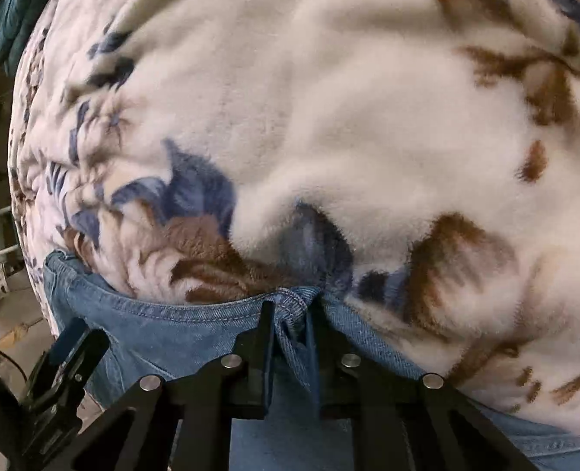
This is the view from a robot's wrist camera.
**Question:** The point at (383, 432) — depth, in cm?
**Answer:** 4.8

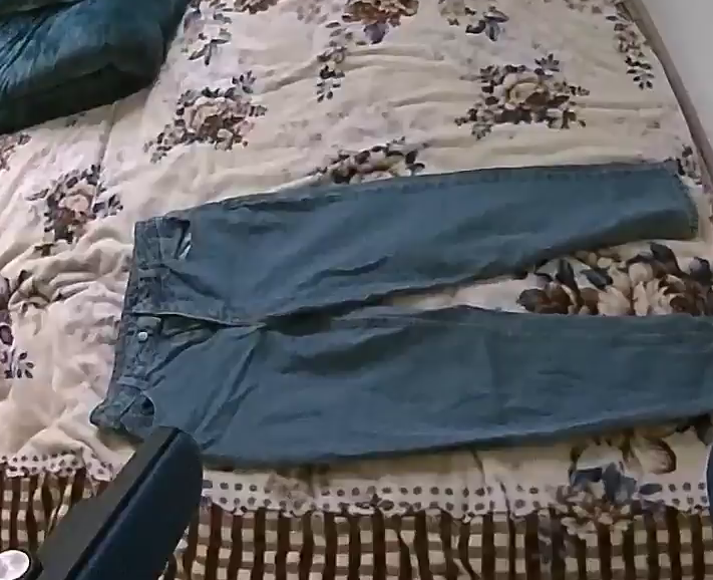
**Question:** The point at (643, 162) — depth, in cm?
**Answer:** 91.1

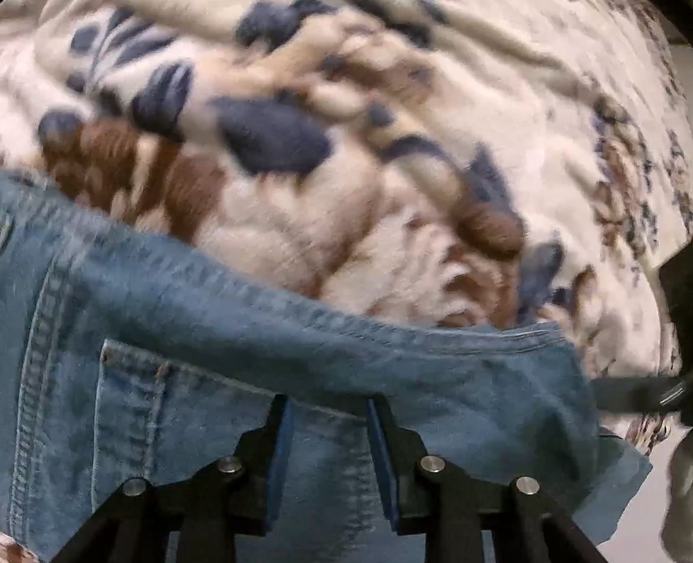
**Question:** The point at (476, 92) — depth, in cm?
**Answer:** 16.3

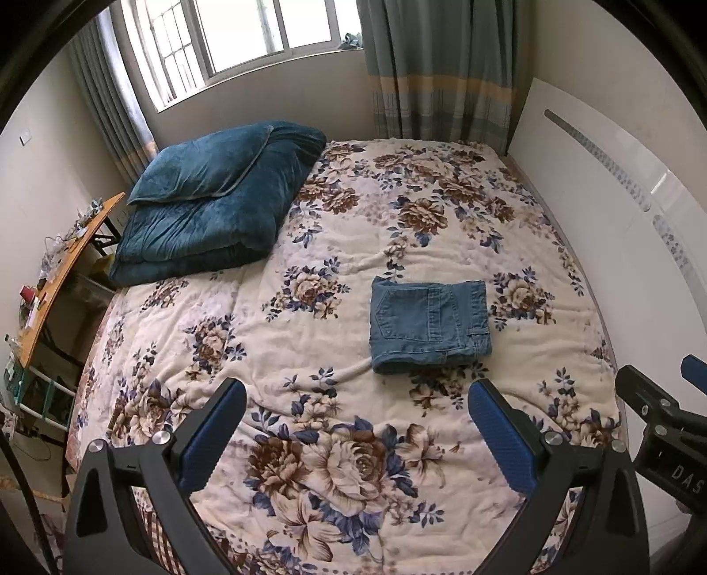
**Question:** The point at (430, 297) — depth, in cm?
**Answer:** 61.4

